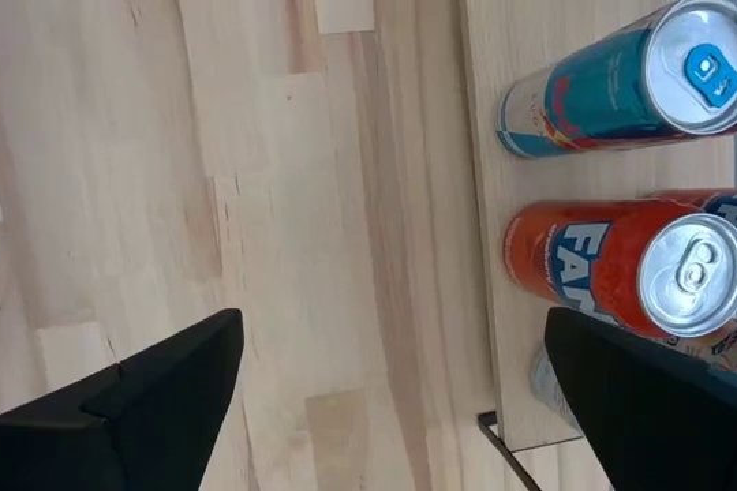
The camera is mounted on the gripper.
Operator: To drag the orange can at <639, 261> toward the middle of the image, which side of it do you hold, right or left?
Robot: Left.
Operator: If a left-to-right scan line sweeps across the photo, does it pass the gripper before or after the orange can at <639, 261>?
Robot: Before.
